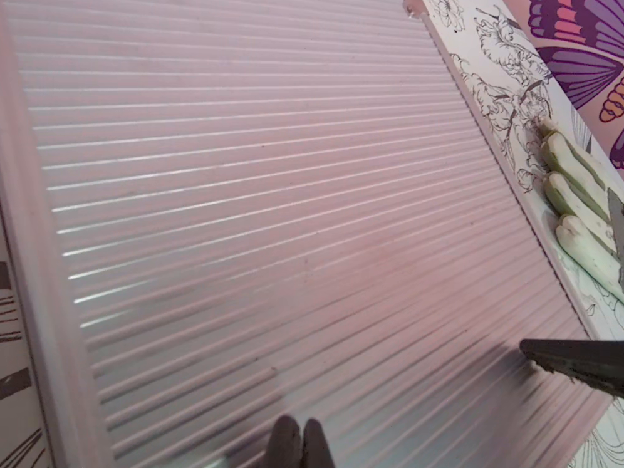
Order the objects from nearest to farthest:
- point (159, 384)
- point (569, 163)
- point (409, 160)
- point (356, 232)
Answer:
point (159, 384)
point (356, 232)
point (409, 160)
point (569, 163)

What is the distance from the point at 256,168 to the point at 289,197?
0.47 inches

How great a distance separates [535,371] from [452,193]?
0.214 feet

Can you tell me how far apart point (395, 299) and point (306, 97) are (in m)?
0.068

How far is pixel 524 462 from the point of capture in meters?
0.132

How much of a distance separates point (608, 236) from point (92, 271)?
0.410 meters

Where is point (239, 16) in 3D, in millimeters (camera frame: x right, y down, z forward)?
(-26, -71, 142)

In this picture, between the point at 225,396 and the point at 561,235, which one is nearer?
the point at 225,396

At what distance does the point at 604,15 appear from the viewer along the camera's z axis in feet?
1.543

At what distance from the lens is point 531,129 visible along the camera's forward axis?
15.10 inches

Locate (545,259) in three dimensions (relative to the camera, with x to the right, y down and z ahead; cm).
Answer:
(10.0, 1.0, 18.6)

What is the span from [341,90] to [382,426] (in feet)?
0.339

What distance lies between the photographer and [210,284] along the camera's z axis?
98mm

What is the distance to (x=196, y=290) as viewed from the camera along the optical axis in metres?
0.096

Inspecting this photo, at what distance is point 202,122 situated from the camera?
0.377 feet

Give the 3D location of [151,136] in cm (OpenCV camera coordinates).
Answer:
(-4.1, -2.3, 10.5)

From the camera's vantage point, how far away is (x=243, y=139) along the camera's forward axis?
11.9cm

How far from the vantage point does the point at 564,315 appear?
0.590ft

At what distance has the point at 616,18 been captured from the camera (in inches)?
18.27

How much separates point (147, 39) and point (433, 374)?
0.401 ft

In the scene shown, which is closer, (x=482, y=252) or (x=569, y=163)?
(x=482, y=252)

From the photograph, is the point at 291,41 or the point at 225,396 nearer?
the point at 225,396

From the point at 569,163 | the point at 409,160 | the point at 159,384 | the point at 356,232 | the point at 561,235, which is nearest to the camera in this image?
the point at 159,384
